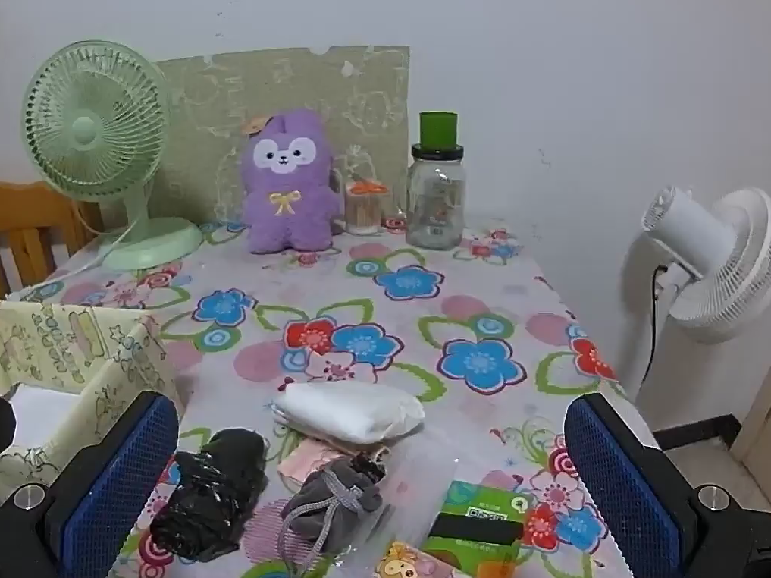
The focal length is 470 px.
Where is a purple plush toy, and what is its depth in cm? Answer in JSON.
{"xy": [291, 204], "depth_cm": 63.3}
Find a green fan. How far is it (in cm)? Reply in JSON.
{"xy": [93, 105], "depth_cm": 47.9}
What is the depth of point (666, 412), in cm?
102.5
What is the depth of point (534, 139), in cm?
73.4
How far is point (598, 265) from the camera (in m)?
0.832
